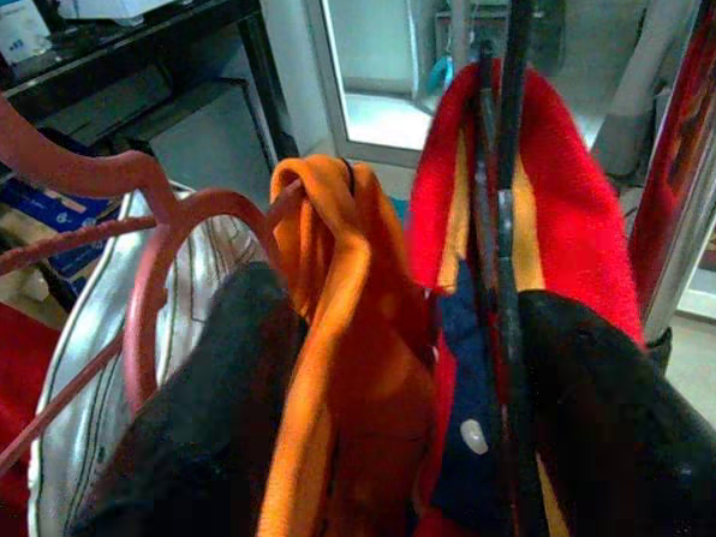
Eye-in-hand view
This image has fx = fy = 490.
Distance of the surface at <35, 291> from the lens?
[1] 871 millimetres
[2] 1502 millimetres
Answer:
[1]
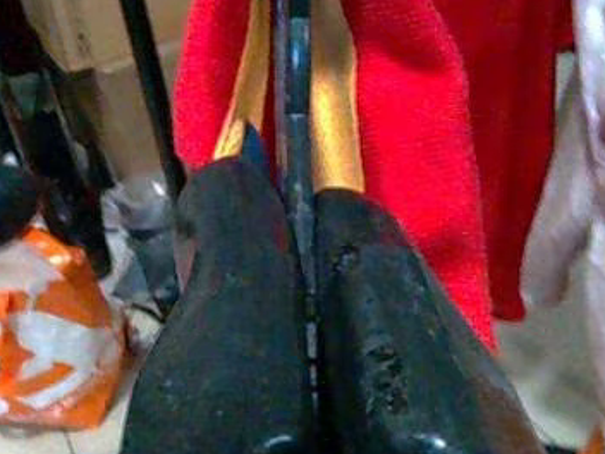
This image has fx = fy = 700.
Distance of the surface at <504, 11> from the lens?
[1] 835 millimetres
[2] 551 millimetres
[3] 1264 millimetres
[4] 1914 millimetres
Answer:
[2]
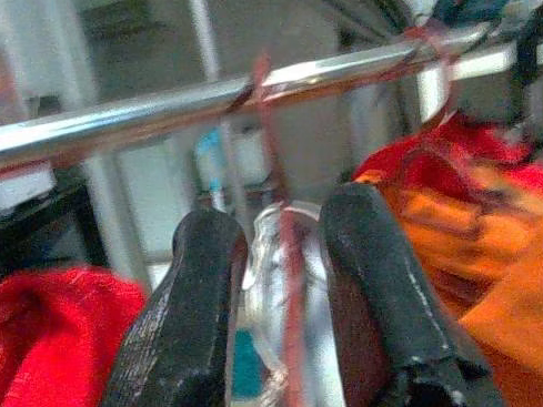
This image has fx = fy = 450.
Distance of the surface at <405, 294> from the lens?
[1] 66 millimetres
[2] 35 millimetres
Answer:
[1]
